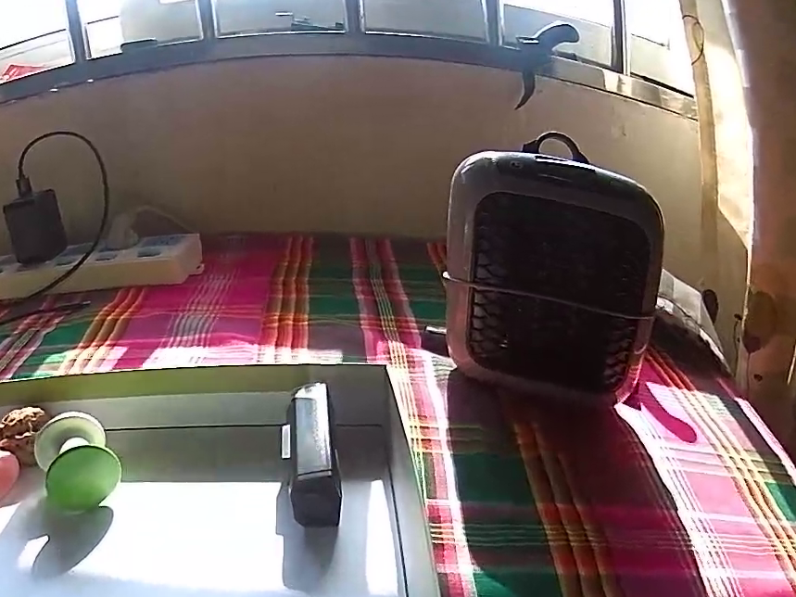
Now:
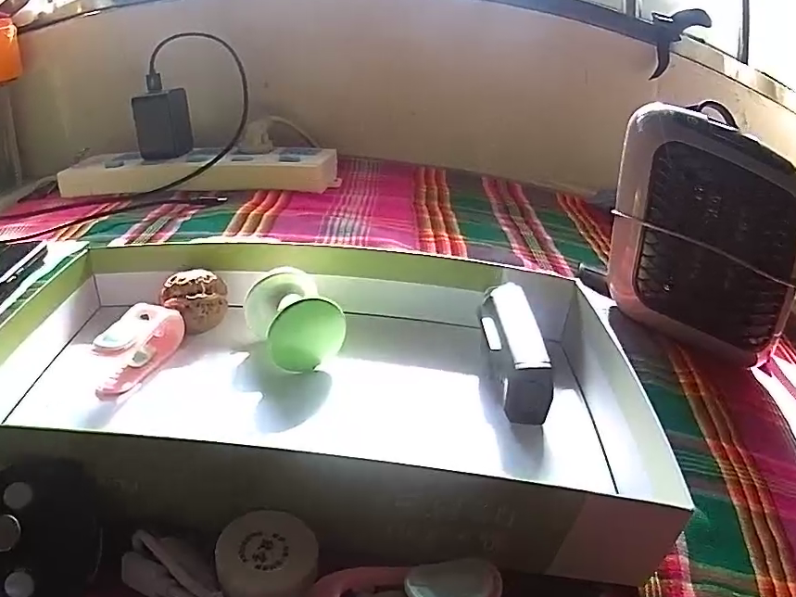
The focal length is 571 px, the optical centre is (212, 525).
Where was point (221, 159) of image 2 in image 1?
[87, 260]
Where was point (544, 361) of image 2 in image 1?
[324, 468]
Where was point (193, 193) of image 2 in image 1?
[62, 297]
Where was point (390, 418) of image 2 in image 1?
[185, 540]
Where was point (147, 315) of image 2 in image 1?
out of view
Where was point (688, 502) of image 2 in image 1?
out of view
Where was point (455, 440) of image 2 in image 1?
[236, 558]
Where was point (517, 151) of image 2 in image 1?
[385, 205]
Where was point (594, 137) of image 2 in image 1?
hidden
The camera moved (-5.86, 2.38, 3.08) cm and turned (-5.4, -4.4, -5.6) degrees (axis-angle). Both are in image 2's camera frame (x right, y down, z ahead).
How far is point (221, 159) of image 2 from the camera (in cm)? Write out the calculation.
In image 1: (87, 260)
Lens distortion: too large to triangulate
Depth ≈ 42.0 cm
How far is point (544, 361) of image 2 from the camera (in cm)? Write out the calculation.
In image 1: (324, 468)
Lens distortion: too large to triangulate
Depth ≈ 17.5 cm
